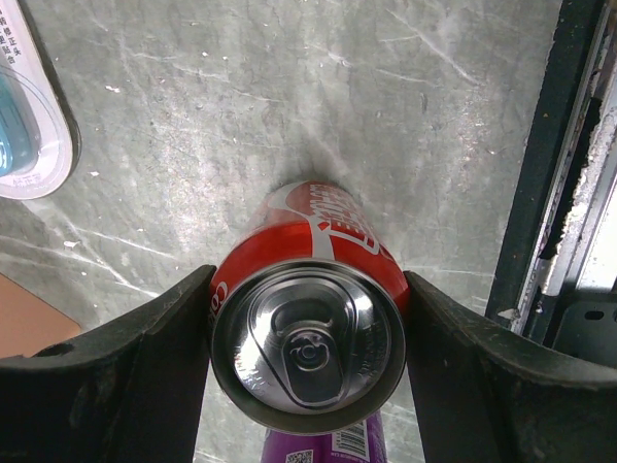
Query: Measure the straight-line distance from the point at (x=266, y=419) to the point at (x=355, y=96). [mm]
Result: about 147 mm
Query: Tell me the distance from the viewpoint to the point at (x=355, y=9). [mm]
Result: about 179 mm
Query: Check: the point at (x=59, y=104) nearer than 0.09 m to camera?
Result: no
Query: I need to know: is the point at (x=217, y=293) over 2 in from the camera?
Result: yes
